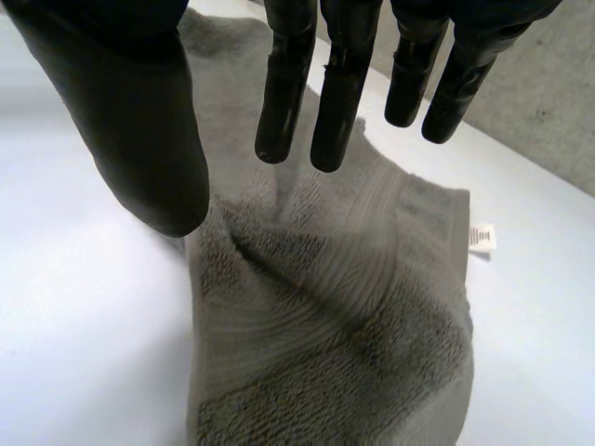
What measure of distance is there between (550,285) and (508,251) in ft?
0.188

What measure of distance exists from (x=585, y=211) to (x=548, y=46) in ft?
0.920

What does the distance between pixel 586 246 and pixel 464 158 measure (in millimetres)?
204

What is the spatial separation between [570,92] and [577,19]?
11.0 centimetres

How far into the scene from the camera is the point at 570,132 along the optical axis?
2.021 feet

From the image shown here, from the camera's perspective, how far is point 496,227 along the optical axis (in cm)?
46.8

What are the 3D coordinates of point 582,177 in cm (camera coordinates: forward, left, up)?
(62.1, -49.3, 7.4)

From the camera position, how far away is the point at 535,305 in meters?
0.391

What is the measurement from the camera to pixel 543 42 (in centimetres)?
60.8

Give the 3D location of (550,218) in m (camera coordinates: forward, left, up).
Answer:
(0.518, -0.366, 0.002)

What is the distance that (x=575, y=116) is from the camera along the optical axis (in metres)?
0.606

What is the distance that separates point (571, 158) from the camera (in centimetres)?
62.4

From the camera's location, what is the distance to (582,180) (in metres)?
0.622

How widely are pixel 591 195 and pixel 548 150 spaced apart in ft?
0.334

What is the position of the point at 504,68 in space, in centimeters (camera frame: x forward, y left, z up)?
(65.5, -37.9, 27.4)

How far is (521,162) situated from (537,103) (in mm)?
105

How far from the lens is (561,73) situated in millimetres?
604

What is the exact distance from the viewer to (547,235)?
1.586 feet
